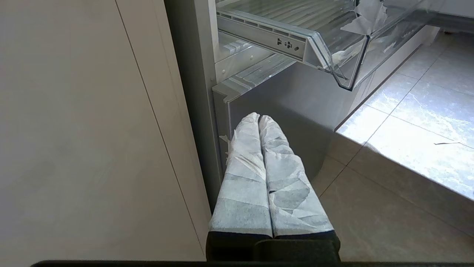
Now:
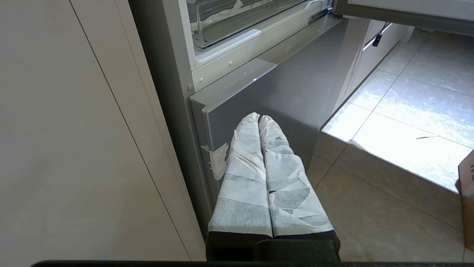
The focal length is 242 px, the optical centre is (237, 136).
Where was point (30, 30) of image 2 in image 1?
[80, 18]
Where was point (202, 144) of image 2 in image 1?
[221, 133]
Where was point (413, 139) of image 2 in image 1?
[431, 145]
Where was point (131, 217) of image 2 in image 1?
[151, 199]
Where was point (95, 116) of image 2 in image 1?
[126, 100]
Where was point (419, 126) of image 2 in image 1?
[438, 131]
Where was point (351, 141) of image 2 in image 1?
[366, 143]
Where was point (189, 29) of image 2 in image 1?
[215, 22]
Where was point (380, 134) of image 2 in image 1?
[396, 138]
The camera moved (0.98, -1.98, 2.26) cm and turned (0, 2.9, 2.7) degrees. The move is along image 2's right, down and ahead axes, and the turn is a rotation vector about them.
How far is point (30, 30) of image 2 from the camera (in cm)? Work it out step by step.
Same point in image 1: (80, 18)
Lens distortion: small
Corrected for the turn = (80, 18) rotated by (0, -2.9, -2.7) degrees = (56, 22)
Parallax in x = 56 - 30 = 26 px
Pixels from centre = 56 - 237 = -181 px
Depth = (focal length × move right - pixels from centre × move ahead) / parallax = (242 × 0.98 - (-181) × 2.26) / 26 = (237.16 - (-409.06)) / 26 = 646.22 / 26 = 24.9 cm
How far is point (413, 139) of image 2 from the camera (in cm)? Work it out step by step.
Same point in image 1: (431, 145)
Lens distortion: small
Corrected for the turn = (431, 145) rotated by (0, -2.9, -2.7) degrees = (412, 136)
Parallax in y = 136 - 139 = -3 px, too small to triangulate
Estimated depth ≈ 141.3 cm
